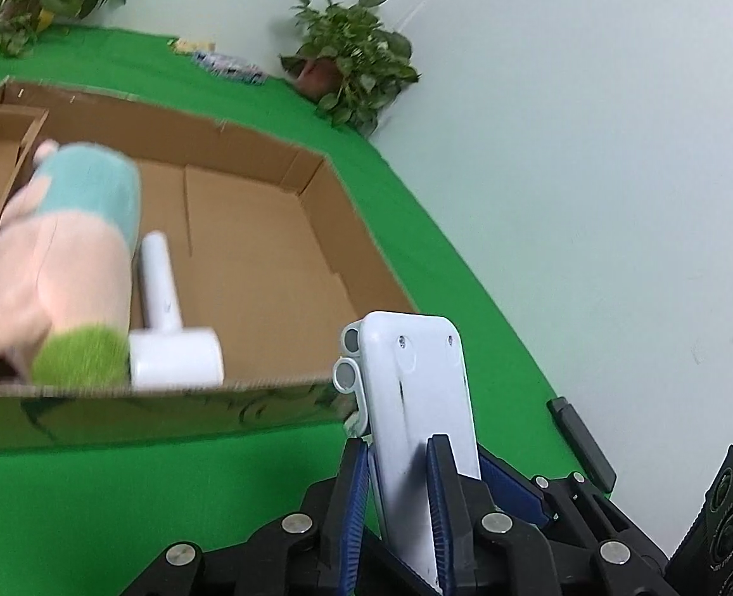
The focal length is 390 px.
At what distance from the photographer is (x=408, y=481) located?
122 millimetres

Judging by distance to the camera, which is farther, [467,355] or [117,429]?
[467,355]

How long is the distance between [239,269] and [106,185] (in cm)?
19.3

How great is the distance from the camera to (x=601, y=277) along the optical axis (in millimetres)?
639

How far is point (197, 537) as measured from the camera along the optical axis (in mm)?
196

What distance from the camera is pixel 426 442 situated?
13.2cm

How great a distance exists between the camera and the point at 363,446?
0.119 m

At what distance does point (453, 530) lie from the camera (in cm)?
7.2

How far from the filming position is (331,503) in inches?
3.28

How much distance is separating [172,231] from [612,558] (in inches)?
16.76

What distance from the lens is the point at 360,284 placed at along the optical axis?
45.3cm

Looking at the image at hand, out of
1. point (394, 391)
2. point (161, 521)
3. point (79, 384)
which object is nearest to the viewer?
point (394, 391)

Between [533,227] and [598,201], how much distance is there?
153 millimetres

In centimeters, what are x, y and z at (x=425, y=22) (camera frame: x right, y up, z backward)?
(16.8, 92.9, -104.9)

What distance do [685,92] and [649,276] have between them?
1.365 ft

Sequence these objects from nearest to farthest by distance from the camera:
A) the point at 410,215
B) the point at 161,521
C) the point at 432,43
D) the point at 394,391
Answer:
the point at 394,391 < the point at 161,521 < the point at 410,215 < the point at 432,43

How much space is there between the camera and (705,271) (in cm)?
48.8

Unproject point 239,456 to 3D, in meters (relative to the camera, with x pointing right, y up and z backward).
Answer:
(-0.095, -0.112, -0.257)

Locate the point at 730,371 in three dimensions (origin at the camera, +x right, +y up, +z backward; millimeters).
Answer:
(615, -101, -434)

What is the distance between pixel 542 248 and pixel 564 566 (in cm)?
76.5

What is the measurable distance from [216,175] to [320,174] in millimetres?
149

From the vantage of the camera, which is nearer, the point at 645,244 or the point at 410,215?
the point at 645,244

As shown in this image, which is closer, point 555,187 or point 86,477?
point 86,477
